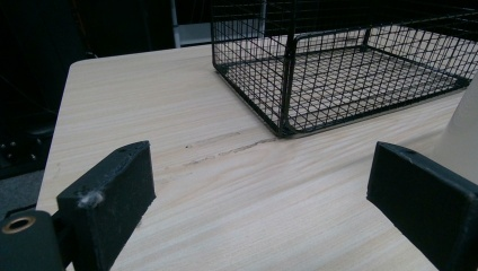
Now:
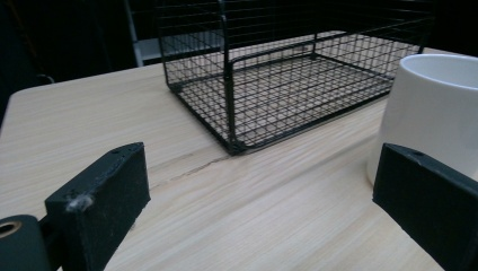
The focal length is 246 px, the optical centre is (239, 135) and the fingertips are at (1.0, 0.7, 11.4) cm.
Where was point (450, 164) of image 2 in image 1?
out of view
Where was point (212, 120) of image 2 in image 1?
[261, 101]
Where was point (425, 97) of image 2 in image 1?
out of view
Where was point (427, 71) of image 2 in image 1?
out of view
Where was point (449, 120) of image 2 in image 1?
out of view
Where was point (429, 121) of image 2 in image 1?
out of view
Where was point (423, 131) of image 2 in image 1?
out of view
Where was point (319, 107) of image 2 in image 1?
[371, 99]
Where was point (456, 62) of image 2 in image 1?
out of view
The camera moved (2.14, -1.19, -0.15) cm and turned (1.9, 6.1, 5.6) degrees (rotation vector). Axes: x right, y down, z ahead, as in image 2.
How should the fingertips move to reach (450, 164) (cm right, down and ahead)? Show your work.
In image 1: out of view, so can't triangulate
Estimated depth ≈ 15.6 cm
Right of the camera ≈ 13.6 cm
Down from the camera ≈ 1.8 cm
Offset = (right, down, depth) − fingertips = (13.6, 1.8, 15.6) − (1.0, 0.7, 11.4) = (12.6, 1.1, 4.2) cm
Is that point where the fingertips would close? no
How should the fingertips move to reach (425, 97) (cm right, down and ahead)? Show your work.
In image 1: out of view, so can't triangulate
Estimated depth ≈ 14.7 cm
Right of the camera ≈ 11.3 cm
Down from the camera ≈ -2.3 cm
Offset = (right, down, depth) − fingertips = (11.3, -2.3, 14.7) − (1.0, 0.7, 11.4) = (10.3, -3.0, 3.3) cm
Is that point where the fingertips would close? no
